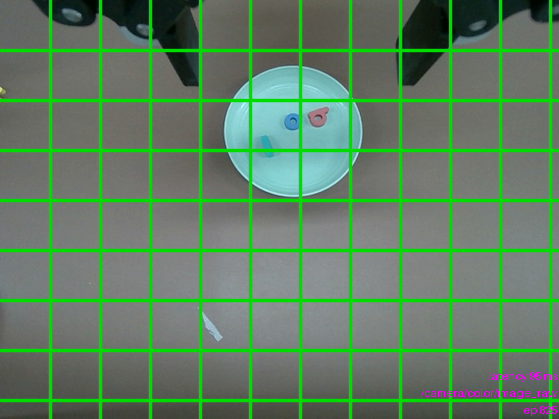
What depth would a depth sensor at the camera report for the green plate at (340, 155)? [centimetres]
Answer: 49.6 cm.
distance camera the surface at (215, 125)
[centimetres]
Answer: 51.5 cm.
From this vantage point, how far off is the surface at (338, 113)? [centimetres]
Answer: 50.8 cm.
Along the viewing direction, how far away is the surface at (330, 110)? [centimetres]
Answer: 51.0 cm.
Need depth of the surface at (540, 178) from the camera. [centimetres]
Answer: 49.7 cm.
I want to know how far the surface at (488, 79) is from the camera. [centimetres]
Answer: 52.2 cm.
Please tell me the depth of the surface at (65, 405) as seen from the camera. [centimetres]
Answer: 45.5 cm.
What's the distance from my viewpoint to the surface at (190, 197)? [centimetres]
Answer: 49.8 cm.
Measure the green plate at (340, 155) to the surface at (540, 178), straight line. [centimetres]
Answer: 29.9 cm.
